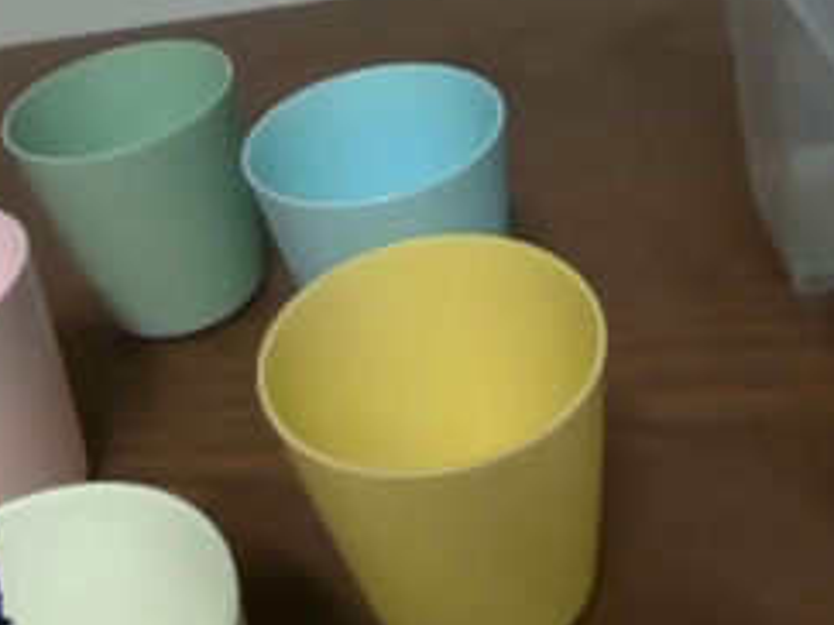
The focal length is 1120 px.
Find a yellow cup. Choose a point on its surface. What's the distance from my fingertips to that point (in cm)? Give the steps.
Where the fingertips would meet: at (494, 548), depth ≈ 9.5 cm
Yellow cup: at (434, 355), depth ≈ 28.5 cm
Ahead = object depth - fingertip depth = 28.5 - 9.5 = 19.0 cm
Right of the fingertips ≈ -1.7 cm
Down from the fingertips ≈ 1.8 cm
Total distance = sqrt(ahead^2 + right^2 + down^2) = sqrt(19.0^2 + (-1.7)^2 + 1.8^2) = 19.2 cm
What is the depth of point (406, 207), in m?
0.297
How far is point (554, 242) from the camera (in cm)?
40.3
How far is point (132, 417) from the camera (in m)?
0.359
